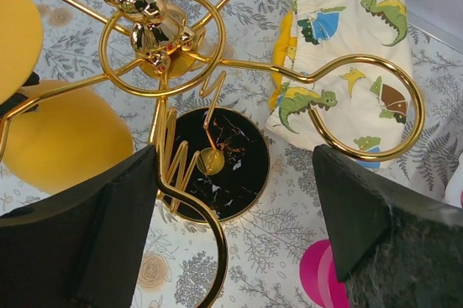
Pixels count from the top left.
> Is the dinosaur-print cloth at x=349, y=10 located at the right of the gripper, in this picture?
yes
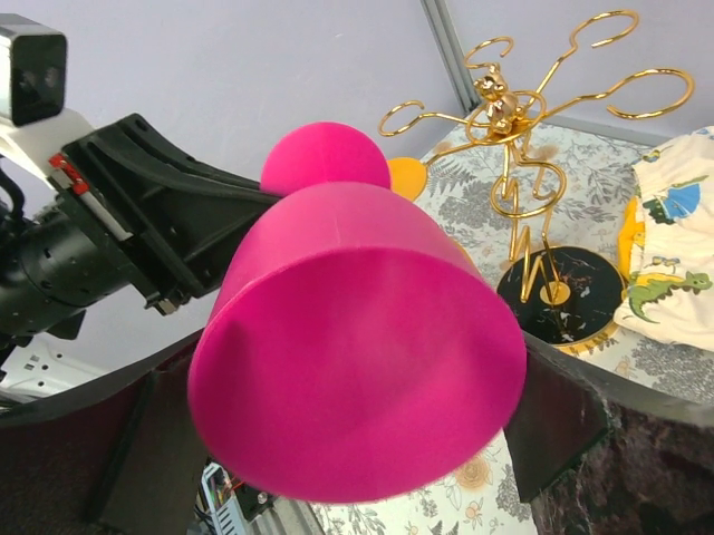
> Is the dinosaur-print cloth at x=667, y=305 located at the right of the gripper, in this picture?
yes
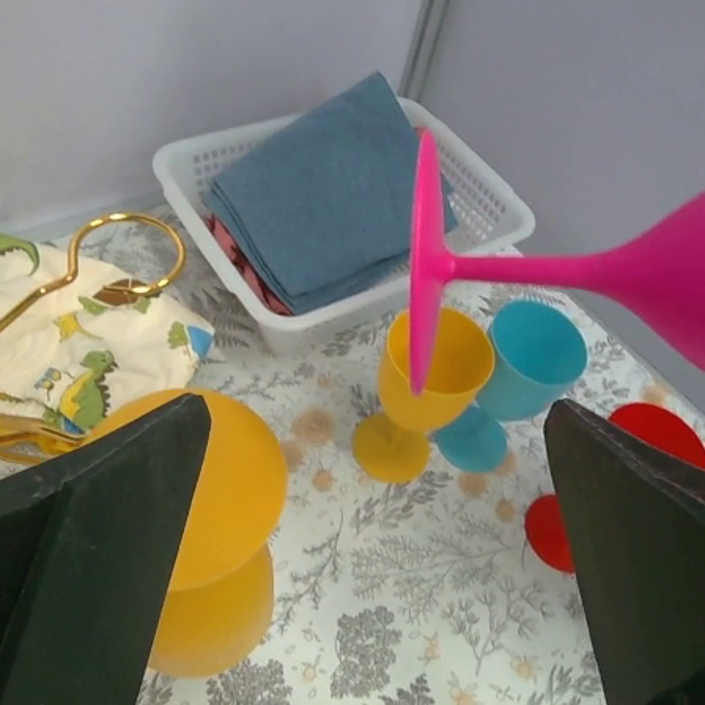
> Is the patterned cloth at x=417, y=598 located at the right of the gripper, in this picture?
yes
